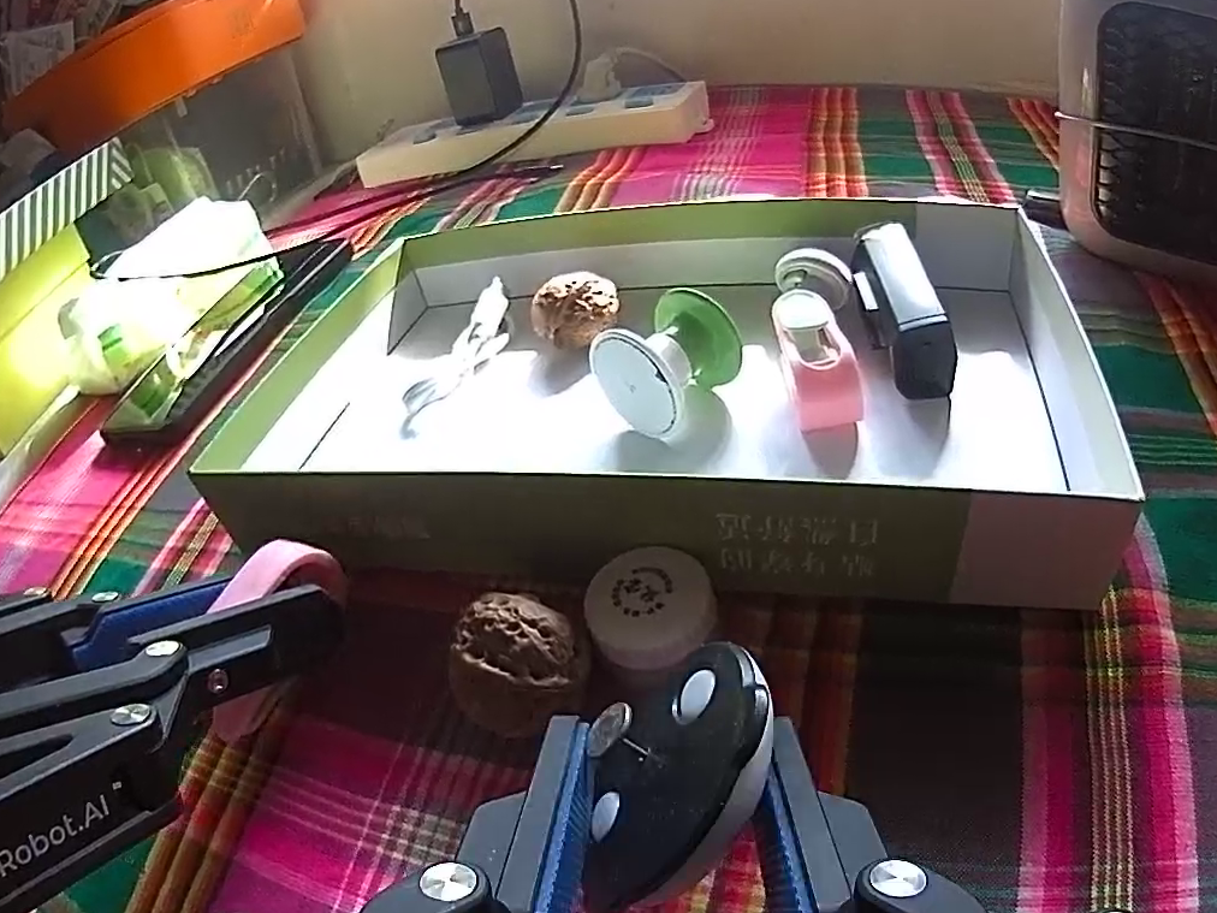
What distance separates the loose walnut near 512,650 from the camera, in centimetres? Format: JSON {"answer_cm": 14.1}
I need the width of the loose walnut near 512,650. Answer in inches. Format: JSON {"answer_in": 1.1}
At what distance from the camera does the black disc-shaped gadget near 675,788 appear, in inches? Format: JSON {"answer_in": 3.9}
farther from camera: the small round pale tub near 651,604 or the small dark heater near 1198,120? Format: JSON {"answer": "small dark heater"}
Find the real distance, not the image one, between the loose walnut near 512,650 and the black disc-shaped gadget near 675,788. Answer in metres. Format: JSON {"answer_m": 0.053}
